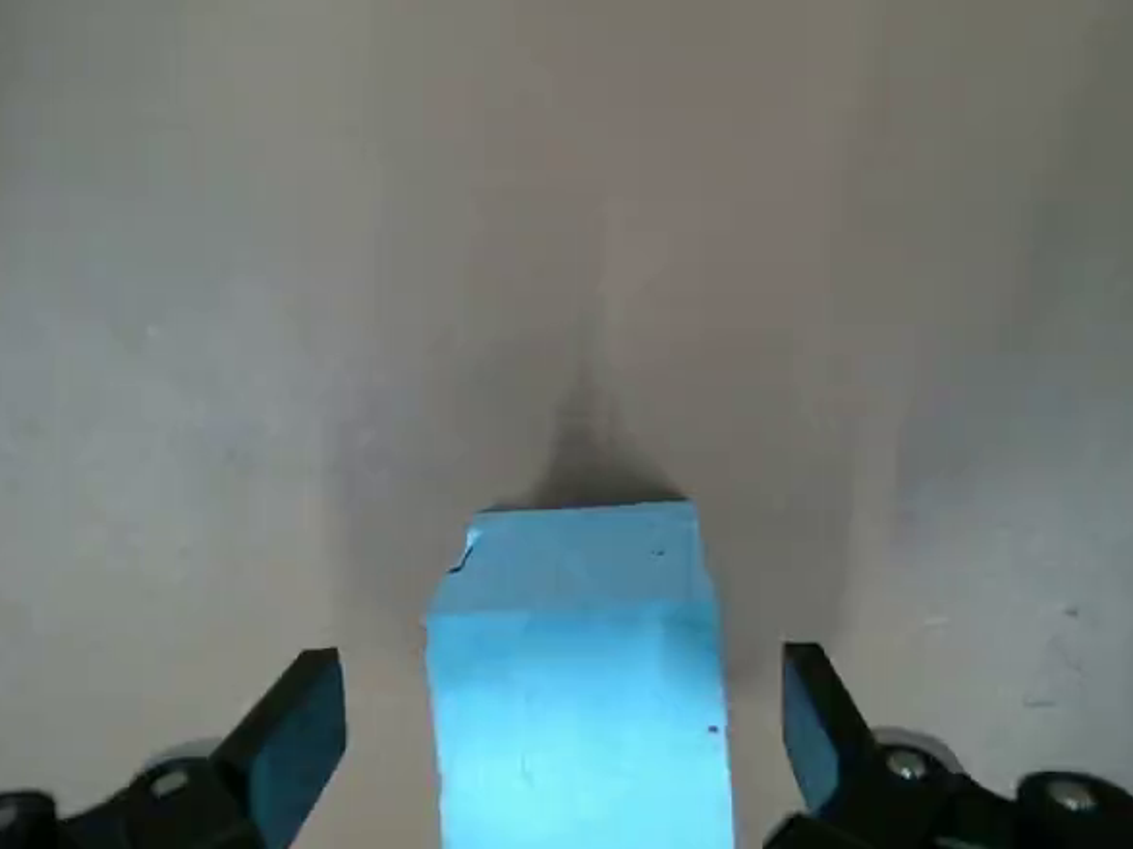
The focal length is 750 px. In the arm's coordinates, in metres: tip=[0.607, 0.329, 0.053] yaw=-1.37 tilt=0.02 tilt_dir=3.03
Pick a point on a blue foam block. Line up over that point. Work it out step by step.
Blue foam block: at (580, 697)
Going straight down, the gripper lands at: (569, 650)
Error right in the picture ~ 0.002 m
Error up in the picture ~ -0.004 m
Picture right, in the arm's axes = (cos(yaw), sin(yaw)) = (cos(-1.37), sin(-1.37)) = (0.199, -0.980)
Picture up, in the arm's axes = (-sin(yaw), cos(yaw)) = (0.980, 0.199)
Move = error right * picture right + error up * picture up = 0.002 * (0.199, -0.980) + (-0.004) * (0.980, 0.199) = (-0.004, -0.003) m
Target = tip + move = (0.607, 0.329) + (-0.004, -0.003) = (0.603, 0.326) m
Length of the move = sqrt((-0.004)**2 + (-0.003)**2) = 0.005 m
Lined up already (within 0.02 m)? 0.005 < 0.02, so yes
